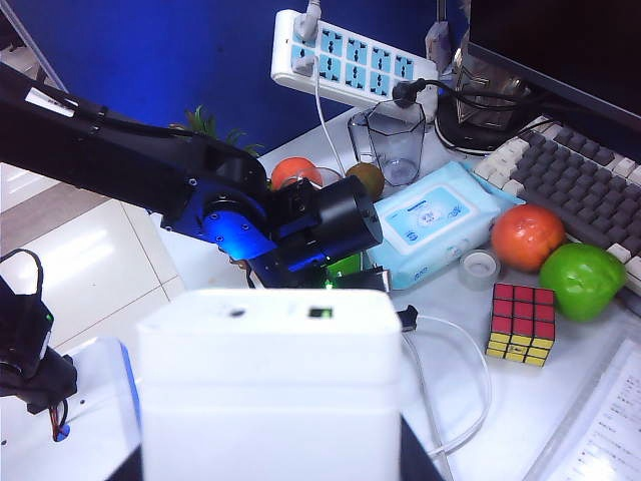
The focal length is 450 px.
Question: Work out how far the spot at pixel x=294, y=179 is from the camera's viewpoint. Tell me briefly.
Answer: That's 61.9 centimeters.

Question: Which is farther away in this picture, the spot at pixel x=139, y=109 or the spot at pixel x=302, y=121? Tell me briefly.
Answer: I think the spot at pixel x=302, y=121.

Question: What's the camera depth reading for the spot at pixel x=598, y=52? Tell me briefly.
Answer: About 41.3 centimeters.

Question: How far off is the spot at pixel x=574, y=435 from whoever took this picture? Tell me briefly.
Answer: It's about 41.8 centimeters away.

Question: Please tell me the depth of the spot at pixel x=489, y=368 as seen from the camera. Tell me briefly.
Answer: Its depth is about 47.9 centimeters.

